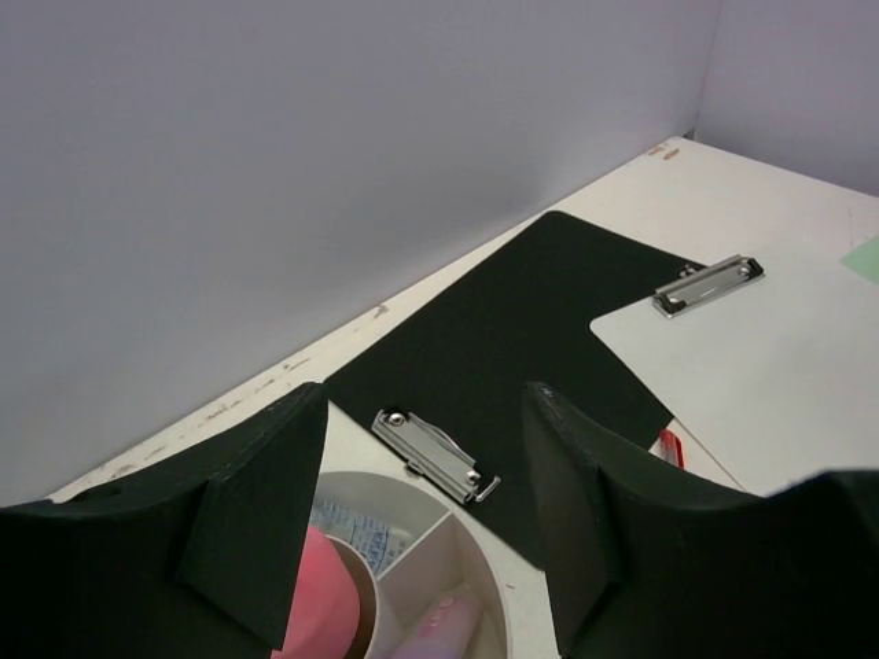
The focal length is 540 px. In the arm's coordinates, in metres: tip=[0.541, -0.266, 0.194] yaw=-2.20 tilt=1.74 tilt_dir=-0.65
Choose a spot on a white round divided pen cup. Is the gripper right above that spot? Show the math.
White round divided pen cup: at (412, 549)
Where the gripper would land: (462, 575)
Offset right in the image: about -0.018 m
Offset up in the image: about 0.003 m
Image right, in the arm's axes = (cos(yaw), sin(yaw)) = (cos(-2.20), sin(-2.20)) = (-0.589, -0.808)
Image up, in the arm's axes = (-sin(yaw), cos(yaw)) = (0.808, -0.589)
Move = offset right * image right + offset up * image up = -0.018 * (-0.589, -0.808) + 0.003 * (0.808, -0.589) = (0.013, 0.013) m
New position = tip + move = (0.541, -0.266) + (0.013, 0.013) = (0.554, -0.253) m
Length of the move = sqrt(0.013^2 + 0.013^2) = 0.018 m
Lined up (within 0.02 m)? 0.018 < 0.02, so yes
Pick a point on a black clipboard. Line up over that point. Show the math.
Black clipboard: at (522, 330)
Where the gripper would land: (462, 575)
Offset right in the image: about 0.047 m
Offset up in the image: about 0.230 m
Image right, in the arm's axes = (cos(yaw), sin(yaw)) = (cos(-2.20), sin(-2.20)) = (-0.589, -0.808)
Image up, in the arm's axes = (-sin(yaw), cos(yaw)) = (0.808, -0.589)
Move = offset right * image right + offset up * image up = 0.047 * (-0.589, -0.808) + 0.230 * (0.808, -0.589) = (0.158, -0.173) m
New position = tip + move = (0.541, -0.266) + (0.158, -0.173) = (0.699, -0.439) m
Length of the move = sqrt(0.158^2 + (-0.173)^2) = 0.234 m
Lined up to begin with (within 0.02 m)? 0.234 >= 0.02, so no
